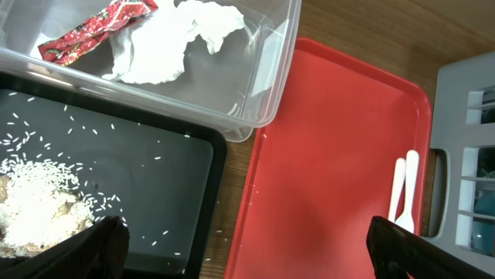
(1) Along the hand's up/down axis, how far is the red wrapper at [60, 50] from the gripper's pointing line? A rough figure will do.
Solution: 4 centimeters up
(2) Side offset from my fingertips to the black tray at [165, 190]? A rough figure will do.
Solution: 10 centimeters to the left
(3) Determine the axial distance between the fingertips and the red wrapper at [60, 50]. A rough figure will do.
Solution: 21 centimeters
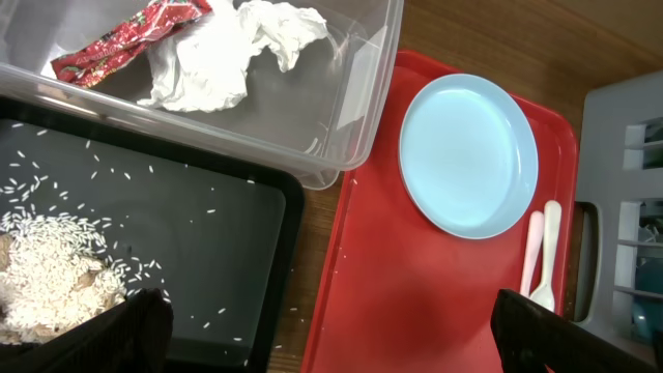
(4) Along the hand's up/down axis, how far is the red wrapper at [81, 67] from the gripper's pointing line? A rough figure will do.
Solution: 4 centimeters up
(5) Side offset from my fingertips to the red wrapper at [81, 67]? A rough figure will do.
Solution: 20 centimeters to the left
(6) Determine the axial distance between the fingertips and the red wrapper at [81, 67]. A rough figure will do.
Solution: 21 centimeters
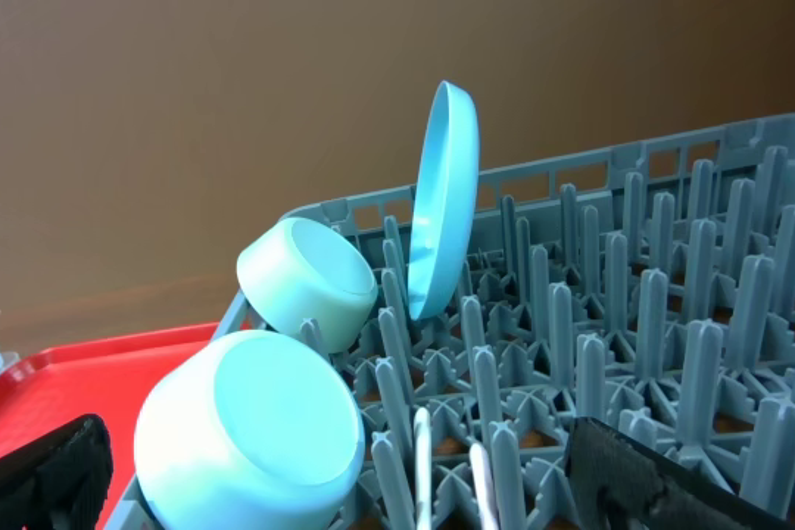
(7) Along the hand's up/down axis, how far is the cup at [249, 439] from the gripper's pointing line? A rough figure will do.
Solution: 8 centimeters down
(8) Side offset from my fingertips to the light blue bowl at [446, 193]? A rough figure will do.
Solution: 6 centimeters to the right
(9) Determine the axial distance between the fingertips and the cup at [249, 439]. A rough figure will do.
Solution: 8 centimeters
